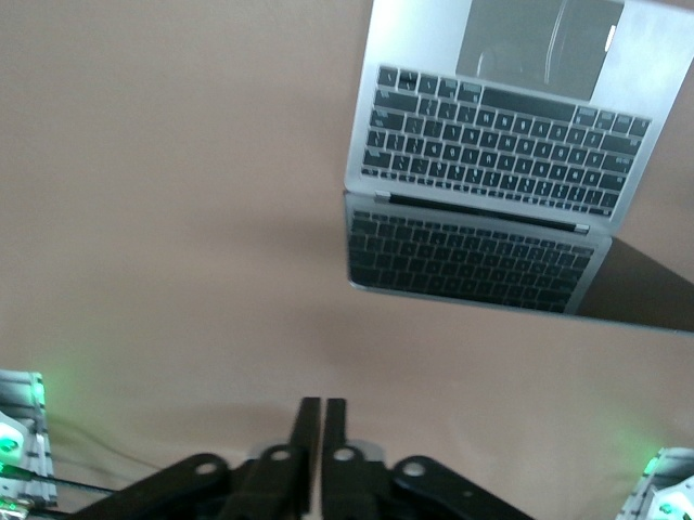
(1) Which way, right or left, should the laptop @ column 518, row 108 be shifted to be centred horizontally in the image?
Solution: Left.
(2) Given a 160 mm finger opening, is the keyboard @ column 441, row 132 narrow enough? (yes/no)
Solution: Yes.
